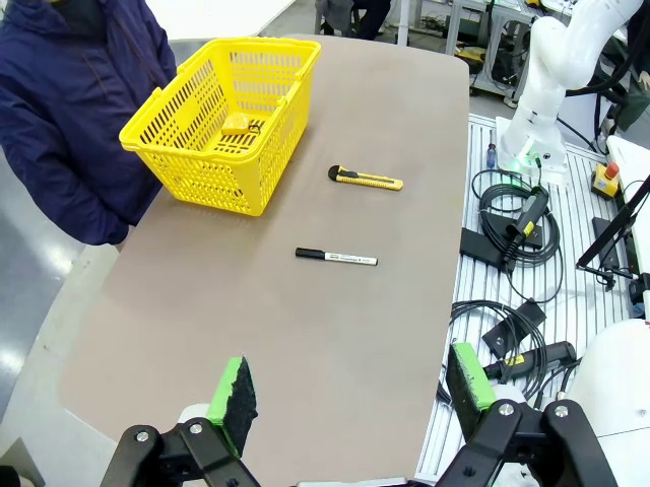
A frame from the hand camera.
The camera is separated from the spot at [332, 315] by 56.3 cm.
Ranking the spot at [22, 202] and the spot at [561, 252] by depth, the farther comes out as the spot at [22, 202].
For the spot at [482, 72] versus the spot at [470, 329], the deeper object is the spot at [482, 72].
